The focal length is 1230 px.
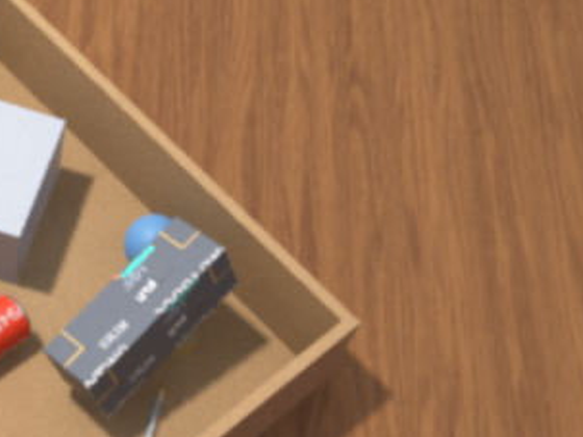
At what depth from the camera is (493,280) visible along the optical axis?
58.17 inches

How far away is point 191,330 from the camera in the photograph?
125.2 centimetres

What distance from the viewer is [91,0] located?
1.582m

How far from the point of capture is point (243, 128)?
4.989 ft

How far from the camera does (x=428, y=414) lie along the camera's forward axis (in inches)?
53.23

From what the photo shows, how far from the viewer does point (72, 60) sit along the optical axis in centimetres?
136.3

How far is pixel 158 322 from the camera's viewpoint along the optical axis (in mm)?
1199

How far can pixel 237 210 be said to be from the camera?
1298mm

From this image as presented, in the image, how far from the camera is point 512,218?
1.538 meters
